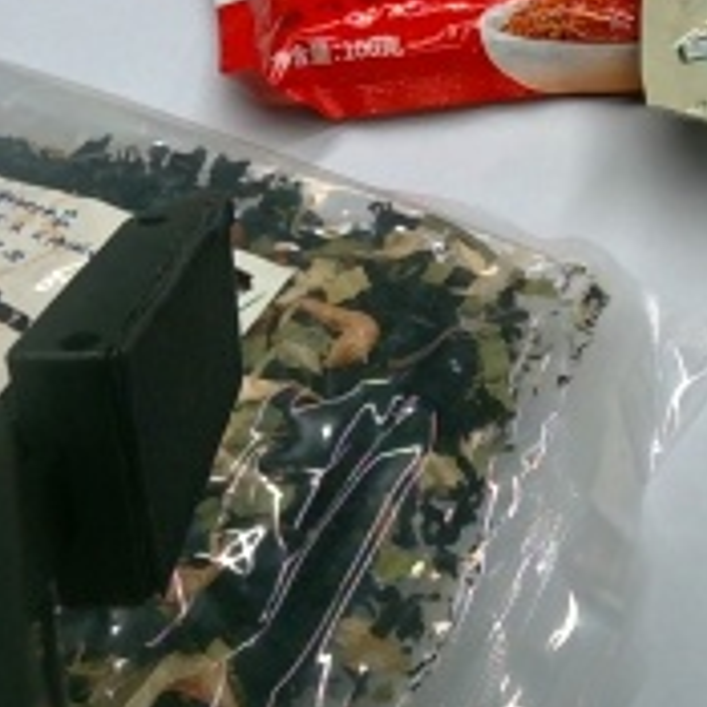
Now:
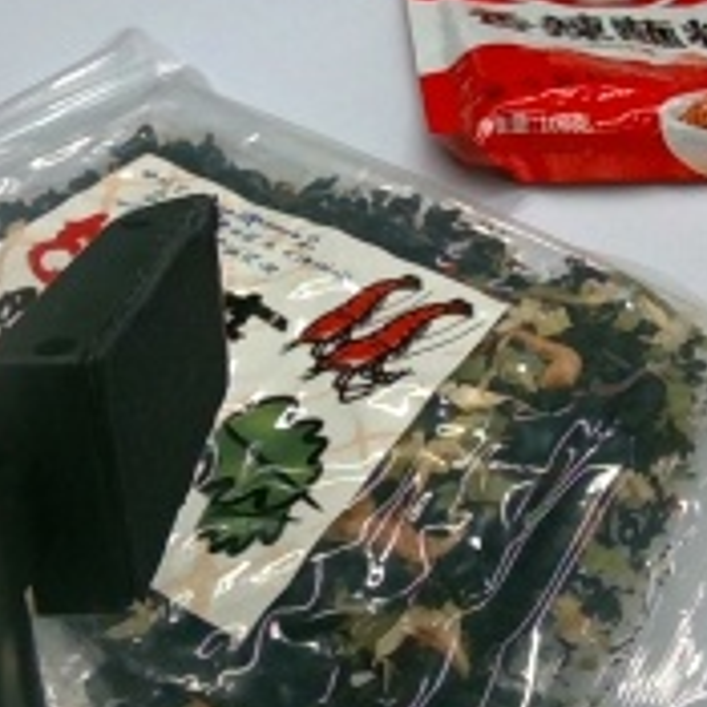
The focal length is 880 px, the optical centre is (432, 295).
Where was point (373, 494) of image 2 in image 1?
hidden
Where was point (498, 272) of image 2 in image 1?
[289, 231]
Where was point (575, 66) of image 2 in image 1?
out of view
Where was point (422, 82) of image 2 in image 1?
[219, 15]
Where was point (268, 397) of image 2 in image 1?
out of view
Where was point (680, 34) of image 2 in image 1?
out of view
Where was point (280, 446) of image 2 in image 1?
hidden
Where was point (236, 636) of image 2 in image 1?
out of view
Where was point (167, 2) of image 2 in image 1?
out of view
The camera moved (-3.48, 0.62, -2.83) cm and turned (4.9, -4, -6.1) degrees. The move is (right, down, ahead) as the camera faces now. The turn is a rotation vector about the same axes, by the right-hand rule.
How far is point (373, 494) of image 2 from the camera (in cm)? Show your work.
Match in image 1: hidden, so can't triangulate
Depth ≈ 17.4 cm
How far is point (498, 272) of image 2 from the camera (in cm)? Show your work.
Match in image 1: (289, 231)
Lens distortion: small
Without the rotation = (289, 231) rotated by (-4.9, 4, 6.1) degrees = (355, 295)
Disparity in x = 355 - 498 = -143 px
Pixels from centre = 355 - 432 = -77 px
Depth = (focal length * move right - pixels from centre * move ahead) / disparity = (880 * (-3.48) - (-77) * (-2.83)) / (-143) = (-3062.4 - 217.91) / (-143) = -3280.31 / (-143) = 22.9 cm
